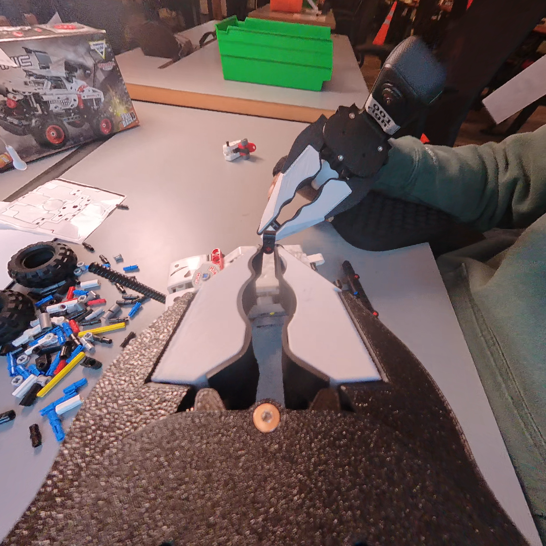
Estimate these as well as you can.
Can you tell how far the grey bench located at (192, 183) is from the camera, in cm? Around 38.5 centimeters.
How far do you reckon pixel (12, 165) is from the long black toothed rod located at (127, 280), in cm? Straight line: 42.2 centimeters.
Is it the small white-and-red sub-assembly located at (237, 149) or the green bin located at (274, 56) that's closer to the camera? Should be the small white-and-red sub-assembly.
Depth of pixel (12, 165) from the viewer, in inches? It's about 14.5 inches away.
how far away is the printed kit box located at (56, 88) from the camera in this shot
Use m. Its depth is about 0.367 meters.
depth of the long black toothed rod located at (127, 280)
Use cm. Looks like 15.7 centimeters.
